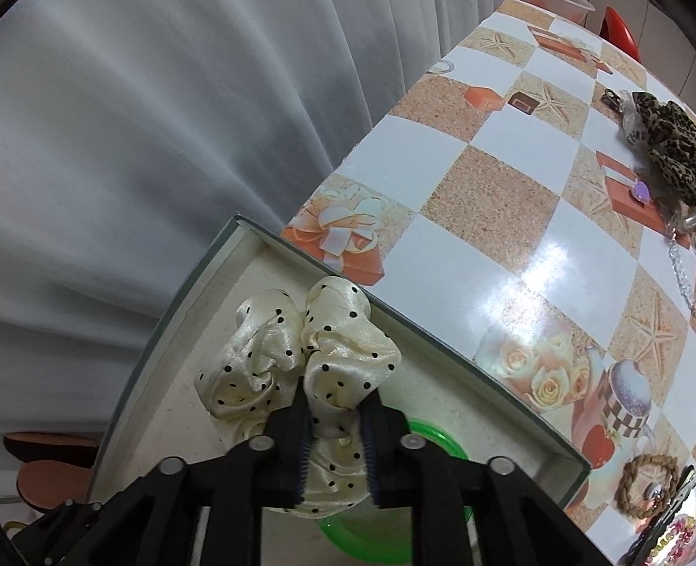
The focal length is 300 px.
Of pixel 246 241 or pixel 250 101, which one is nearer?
pixel 246 241

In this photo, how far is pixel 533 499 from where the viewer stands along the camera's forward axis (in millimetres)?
47

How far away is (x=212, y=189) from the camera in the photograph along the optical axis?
0.387 meters

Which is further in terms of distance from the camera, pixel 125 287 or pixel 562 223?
pixel 125 287

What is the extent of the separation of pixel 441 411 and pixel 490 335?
44mm

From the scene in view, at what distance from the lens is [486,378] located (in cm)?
9.8

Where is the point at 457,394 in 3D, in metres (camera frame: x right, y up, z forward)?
(0.051, -0.050, 0.124)

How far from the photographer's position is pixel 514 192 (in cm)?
15.1

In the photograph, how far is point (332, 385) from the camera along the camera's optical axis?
0.093 meters

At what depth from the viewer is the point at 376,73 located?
18.48 inches

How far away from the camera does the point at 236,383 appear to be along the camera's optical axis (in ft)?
0.314

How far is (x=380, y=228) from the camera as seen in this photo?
0.164m

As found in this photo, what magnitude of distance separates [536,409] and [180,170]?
436mm

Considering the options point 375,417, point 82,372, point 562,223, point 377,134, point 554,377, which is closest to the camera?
point 375,417

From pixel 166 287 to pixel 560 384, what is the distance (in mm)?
455

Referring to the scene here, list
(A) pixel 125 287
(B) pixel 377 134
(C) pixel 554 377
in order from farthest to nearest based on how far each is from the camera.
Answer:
(A) pixel 125 287
(B) pixel 377 134
(C) pixel 554 377

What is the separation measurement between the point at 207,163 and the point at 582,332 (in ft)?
1.390

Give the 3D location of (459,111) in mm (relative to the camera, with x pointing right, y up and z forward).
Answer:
(80, 124, 177)

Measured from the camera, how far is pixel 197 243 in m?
0.478

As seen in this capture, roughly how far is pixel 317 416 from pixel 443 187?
14.0 centimetres

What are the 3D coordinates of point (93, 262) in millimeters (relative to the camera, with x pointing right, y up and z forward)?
(-293, 32, 252)

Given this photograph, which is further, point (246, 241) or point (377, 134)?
point (377, 134)

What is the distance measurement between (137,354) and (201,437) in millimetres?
461
